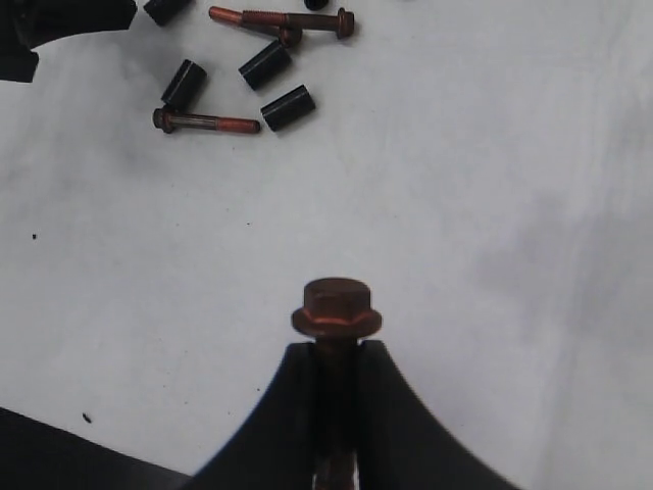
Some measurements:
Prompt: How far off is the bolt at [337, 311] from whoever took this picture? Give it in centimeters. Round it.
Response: Maybe 10 centimeters.

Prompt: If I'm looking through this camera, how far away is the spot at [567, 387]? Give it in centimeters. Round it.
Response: Maybe 29 centimeters.

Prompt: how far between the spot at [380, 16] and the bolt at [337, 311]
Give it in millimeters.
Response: It comes to 300 millimeters.

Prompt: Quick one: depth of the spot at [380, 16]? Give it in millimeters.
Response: 351 millimeters, roughly.

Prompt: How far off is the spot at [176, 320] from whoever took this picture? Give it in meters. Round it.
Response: It's about 0.34 meters away.

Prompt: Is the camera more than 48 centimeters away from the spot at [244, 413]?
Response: No

